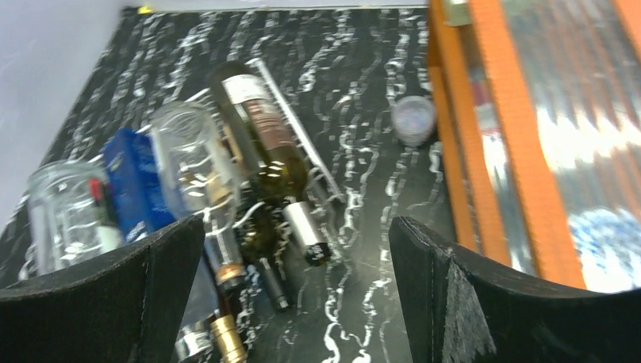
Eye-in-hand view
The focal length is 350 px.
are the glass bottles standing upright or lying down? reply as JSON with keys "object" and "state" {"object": "glass bottles", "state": "lying down"}
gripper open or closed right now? The gripper is open, with a clear gap between its two black fingers.
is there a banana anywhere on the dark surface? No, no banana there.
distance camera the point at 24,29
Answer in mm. Roughly 710 mm.
